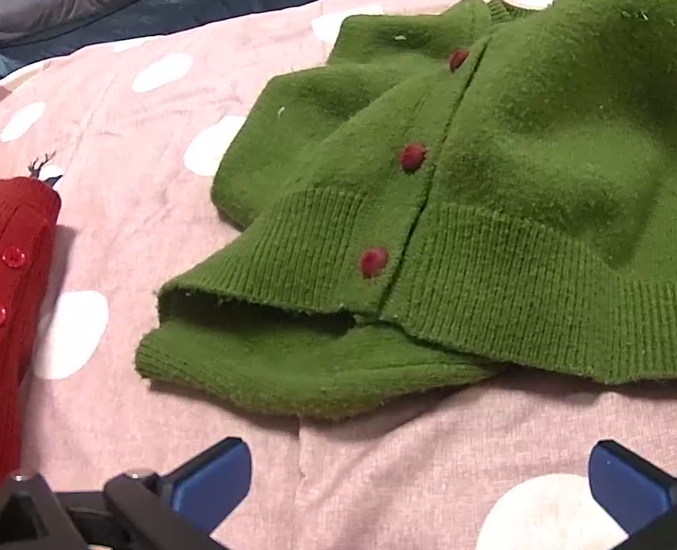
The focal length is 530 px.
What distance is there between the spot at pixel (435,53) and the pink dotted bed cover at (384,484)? Just about 29.6 cm.
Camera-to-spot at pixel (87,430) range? About 27.1 cm from the camera.
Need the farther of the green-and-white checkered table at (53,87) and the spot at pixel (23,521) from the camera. I don't see any green-and-white checkered table in this image.
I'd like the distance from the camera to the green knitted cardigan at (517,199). It's 21.0 cm away.
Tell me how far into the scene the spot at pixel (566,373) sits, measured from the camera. It's 20.9 cm away.
